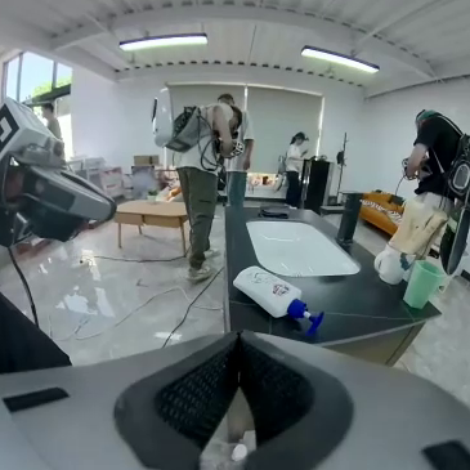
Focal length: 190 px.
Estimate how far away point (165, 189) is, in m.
3.523
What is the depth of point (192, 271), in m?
1.632
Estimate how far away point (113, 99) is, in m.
3.176
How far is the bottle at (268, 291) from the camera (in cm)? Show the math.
Actual span ≈ 16.7 cm
Edge pixels: (238, 275), (320, 321)
Span in pixels = √((320 - 238)² + (321 - 275)²) = 94 px
Distance from the camera = focal length · actual span / span in pixels = 190 · 16.7 / 94 = 33.8 cm
